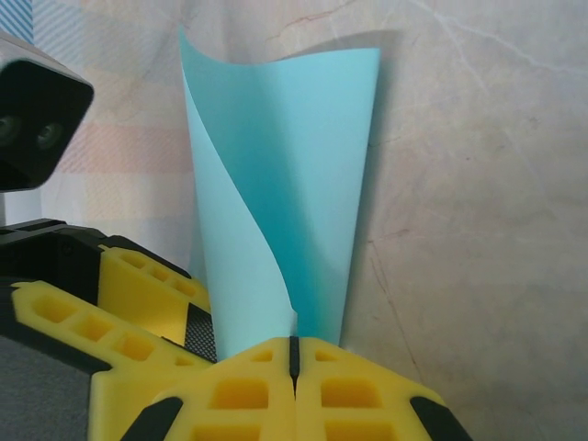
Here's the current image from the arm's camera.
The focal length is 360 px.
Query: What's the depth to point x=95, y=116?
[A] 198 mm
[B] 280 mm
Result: B
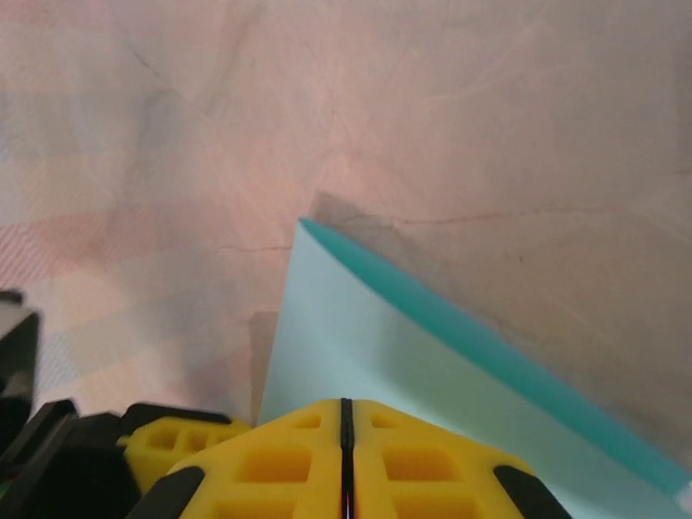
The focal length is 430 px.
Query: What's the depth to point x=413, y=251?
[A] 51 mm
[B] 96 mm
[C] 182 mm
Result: B
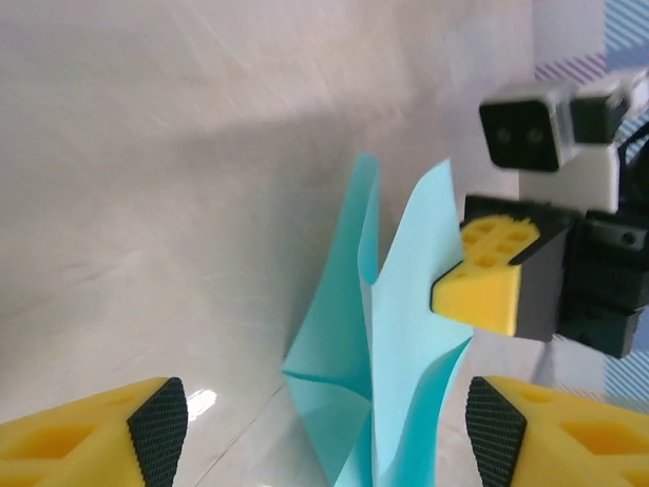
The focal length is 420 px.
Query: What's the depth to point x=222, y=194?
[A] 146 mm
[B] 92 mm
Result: A
